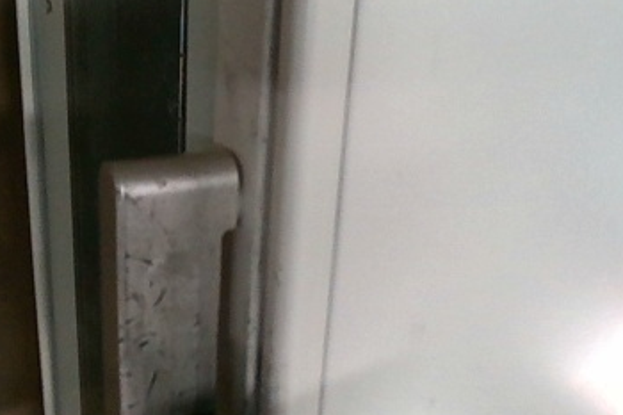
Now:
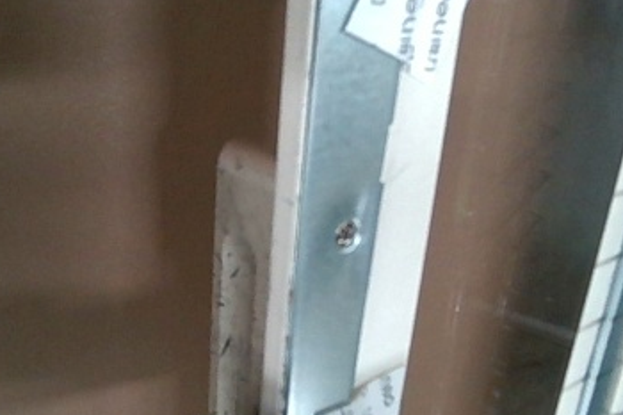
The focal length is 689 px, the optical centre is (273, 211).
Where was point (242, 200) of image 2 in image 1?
moved
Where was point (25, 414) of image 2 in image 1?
out of view
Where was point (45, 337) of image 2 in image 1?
out of view
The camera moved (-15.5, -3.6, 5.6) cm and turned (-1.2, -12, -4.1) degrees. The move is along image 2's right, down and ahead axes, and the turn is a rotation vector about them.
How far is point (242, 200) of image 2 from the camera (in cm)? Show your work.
In image 1: it moved, so can't triangulate
Estimated depth ≈ 13.9 cm
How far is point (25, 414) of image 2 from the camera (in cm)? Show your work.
In image 1: out of view, so can't triangulate
Estimated depth ≈ 20.8 cm
